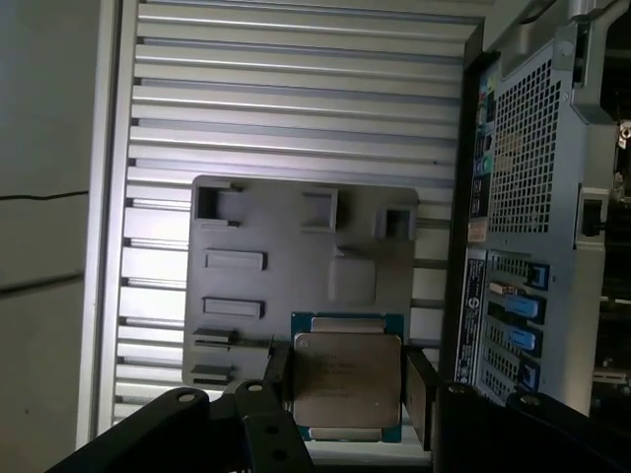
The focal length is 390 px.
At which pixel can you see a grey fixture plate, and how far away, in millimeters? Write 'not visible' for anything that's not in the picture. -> (297, 227), 375 mm
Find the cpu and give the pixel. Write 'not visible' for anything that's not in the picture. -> (347, 378)
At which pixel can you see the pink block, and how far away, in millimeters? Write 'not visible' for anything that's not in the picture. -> not visible
